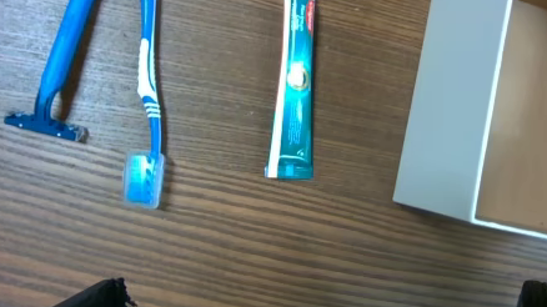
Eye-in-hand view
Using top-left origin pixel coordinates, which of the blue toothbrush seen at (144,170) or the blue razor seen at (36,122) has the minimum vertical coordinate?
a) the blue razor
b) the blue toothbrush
a)
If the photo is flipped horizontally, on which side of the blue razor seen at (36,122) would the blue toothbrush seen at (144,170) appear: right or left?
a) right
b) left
b)
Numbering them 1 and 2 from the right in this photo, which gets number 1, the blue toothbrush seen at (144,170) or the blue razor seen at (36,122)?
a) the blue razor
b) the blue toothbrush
b)
